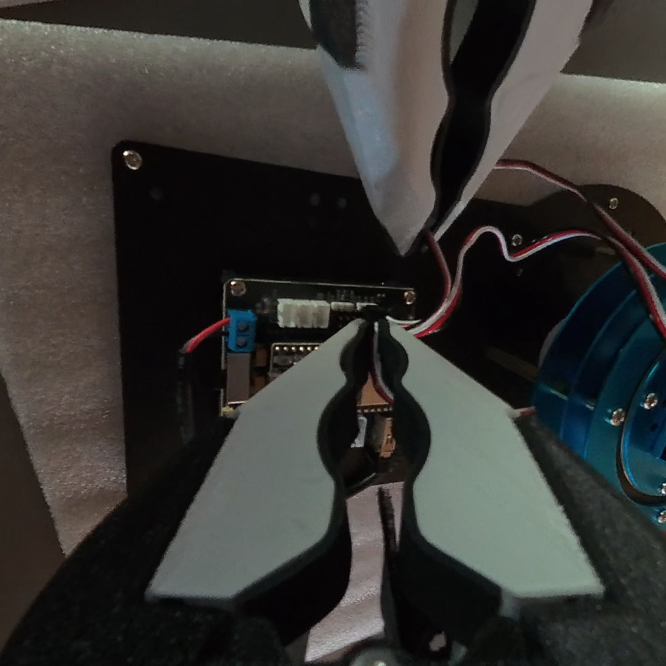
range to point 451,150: 12.7 cm.
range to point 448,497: 7.4 cm.
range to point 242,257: 17.0 cm.
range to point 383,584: 13.8 cm.
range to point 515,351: 22.0 cm.
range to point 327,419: 9.4 cm.
